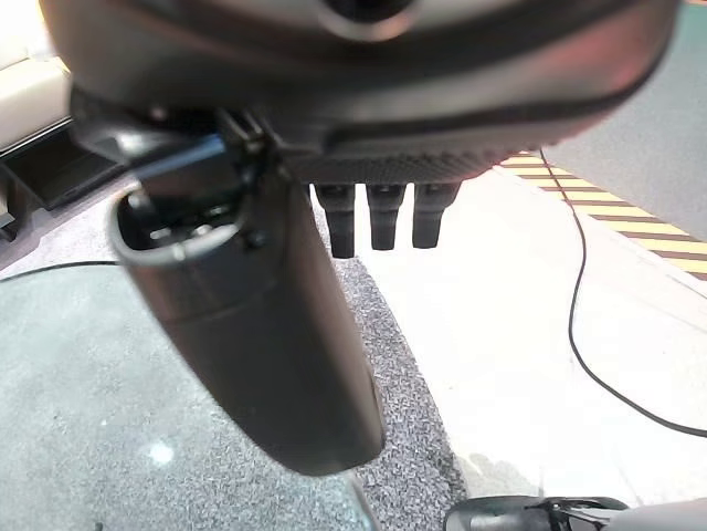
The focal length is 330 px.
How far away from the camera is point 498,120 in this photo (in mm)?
55

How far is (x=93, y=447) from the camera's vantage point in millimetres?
543

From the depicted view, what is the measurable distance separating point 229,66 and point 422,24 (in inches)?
1.09

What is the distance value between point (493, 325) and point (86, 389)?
2.496 feet

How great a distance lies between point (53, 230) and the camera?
3.259 ft

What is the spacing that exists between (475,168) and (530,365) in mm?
600

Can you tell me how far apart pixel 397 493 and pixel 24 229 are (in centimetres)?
128.5

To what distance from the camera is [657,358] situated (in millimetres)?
560

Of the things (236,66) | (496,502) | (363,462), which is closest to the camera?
(236,66)

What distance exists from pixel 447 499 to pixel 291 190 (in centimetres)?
52.3

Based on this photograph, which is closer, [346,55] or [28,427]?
[346,55]

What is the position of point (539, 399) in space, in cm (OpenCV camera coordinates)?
(30.4, 19.9, 53.5)

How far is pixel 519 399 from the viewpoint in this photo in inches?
21.10

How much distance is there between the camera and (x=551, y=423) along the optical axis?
1.684 feet

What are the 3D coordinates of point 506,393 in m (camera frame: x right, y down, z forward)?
(0.254, 0.191, 0.543)

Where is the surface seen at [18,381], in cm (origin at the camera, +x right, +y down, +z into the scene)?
(-66.0, 20.7, 65.0)

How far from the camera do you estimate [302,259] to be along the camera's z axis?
0.064 m

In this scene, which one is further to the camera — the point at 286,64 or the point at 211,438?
the point at 211,438

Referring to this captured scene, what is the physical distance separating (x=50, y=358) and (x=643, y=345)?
113.0cm

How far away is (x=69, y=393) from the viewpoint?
0.613m

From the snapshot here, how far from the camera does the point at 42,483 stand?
1.696ft

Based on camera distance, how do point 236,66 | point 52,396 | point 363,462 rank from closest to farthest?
point 236,66 < point 363,462 < point 52,396

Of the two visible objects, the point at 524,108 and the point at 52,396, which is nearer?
the point at 524,108
